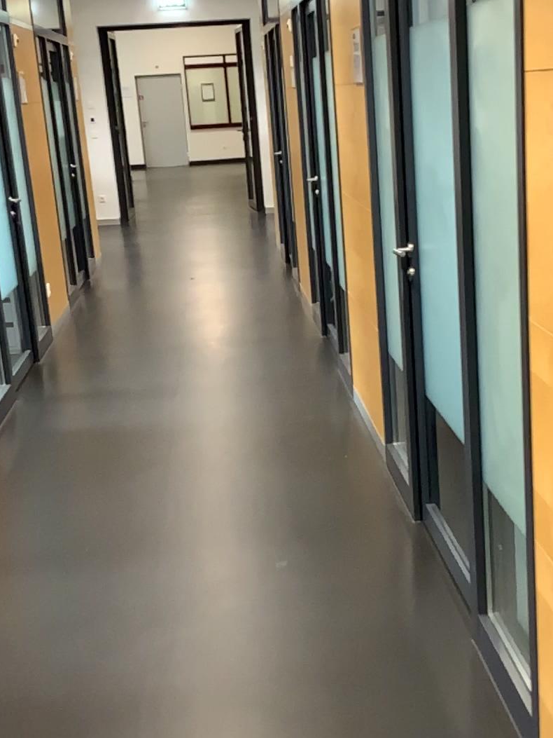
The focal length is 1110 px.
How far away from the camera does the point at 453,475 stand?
3.68 metres

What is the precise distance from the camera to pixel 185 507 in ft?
14.3

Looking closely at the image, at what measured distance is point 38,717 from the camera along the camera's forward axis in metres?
2.98

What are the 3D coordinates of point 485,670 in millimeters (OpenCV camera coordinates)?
(556, 801, 2946)

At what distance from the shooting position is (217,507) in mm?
4333

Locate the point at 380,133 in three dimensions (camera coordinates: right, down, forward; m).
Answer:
(0.41, -0.92, 4.33)

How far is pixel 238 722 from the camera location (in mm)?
2860

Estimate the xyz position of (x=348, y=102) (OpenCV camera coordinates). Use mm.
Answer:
(291, -1073, 4458)

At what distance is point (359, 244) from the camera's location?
4.67 meters

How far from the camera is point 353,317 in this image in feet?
16.2

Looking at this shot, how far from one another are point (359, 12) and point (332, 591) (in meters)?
2.20

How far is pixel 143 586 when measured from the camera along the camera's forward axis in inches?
146

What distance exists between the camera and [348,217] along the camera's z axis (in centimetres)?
471
